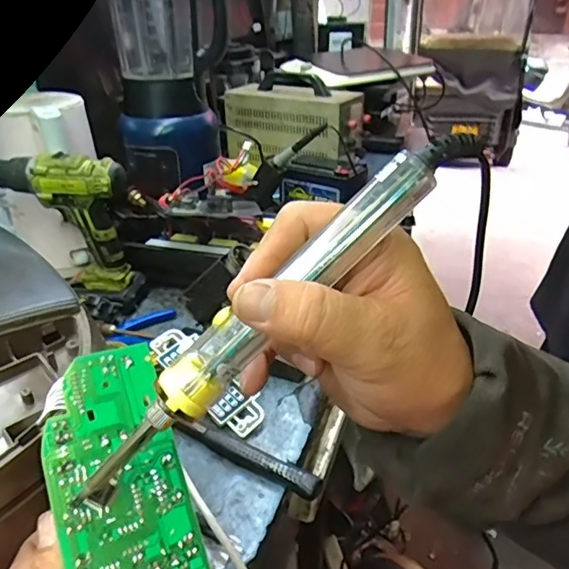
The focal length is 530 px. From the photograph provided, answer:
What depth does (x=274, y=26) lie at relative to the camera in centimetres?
190.4

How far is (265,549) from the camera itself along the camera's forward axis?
0.888 metres

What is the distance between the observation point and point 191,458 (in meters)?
0.522

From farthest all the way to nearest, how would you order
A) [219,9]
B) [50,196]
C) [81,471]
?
[219,9] > [50,196] > [81,471]

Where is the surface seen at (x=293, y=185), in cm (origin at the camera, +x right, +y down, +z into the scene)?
(1.8, -19.5, 104.2)

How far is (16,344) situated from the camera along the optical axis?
12.05 inches

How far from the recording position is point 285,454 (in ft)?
1.755

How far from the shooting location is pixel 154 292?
32.21 inches

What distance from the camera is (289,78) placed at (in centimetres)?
128.1

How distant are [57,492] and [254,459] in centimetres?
27.8

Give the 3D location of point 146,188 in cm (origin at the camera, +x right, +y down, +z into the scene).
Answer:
(-25.1, -17.3, 96.1)

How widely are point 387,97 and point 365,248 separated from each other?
1.418m

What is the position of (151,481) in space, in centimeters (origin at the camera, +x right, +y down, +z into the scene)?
(-6.7, 9.9, 26.7)

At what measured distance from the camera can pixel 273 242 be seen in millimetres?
232

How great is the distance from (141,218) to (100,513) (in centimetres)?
65.6

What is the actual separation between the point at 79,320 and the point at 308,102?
0.910 m

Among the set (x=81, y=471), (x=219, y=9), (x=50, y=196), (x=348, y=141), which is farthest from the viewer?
(x=348, y=141)

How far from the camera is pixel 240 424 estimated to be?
550 millimetres

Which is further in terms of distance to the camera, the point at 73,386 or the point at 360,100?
the point at 360,100

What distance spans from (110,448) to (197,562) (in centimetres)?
7.0

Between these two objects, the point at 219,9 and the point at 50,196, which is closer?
the point at 50,196

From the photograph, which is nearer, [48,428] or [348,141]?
[48,428]

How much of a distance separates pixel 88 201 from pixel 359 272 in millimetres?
558
